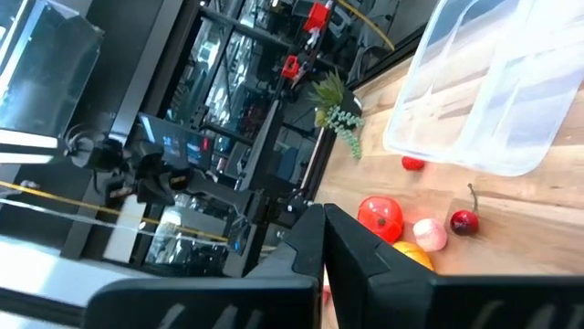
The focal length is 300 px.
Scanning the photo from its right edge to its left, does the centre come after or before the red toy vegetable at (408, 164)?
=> After
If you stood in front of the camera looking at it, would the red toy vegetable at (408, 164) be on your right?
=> No
